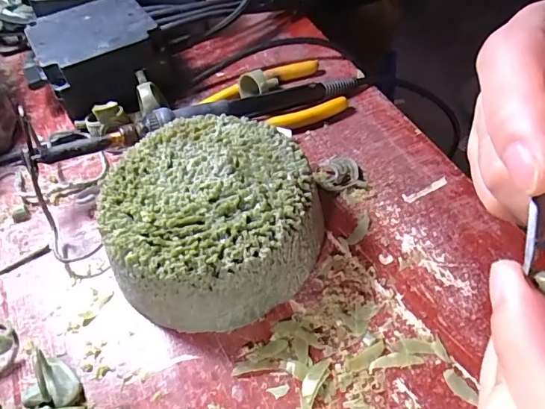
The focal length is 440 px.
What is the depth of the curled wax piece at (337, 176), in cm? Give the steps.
Endpoints: (313, 173), (363, 173)
True size ≈ 2.9 cm
Size in the image = 363 - 313 = 50 px
Depth = focal length · true size / size in the image = 440 · 2.9 / 50 = 25.5 cm
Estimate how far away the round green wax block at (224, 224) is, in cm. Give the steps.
Endpoints: (97, 225), (325, 225)
True size ≈ 11.3 cm
Size in the image = 325 - 97 = 228 px
Depth = focal length · true size / size in the image = 440 · 11.3 / 228 = 21.8 cm
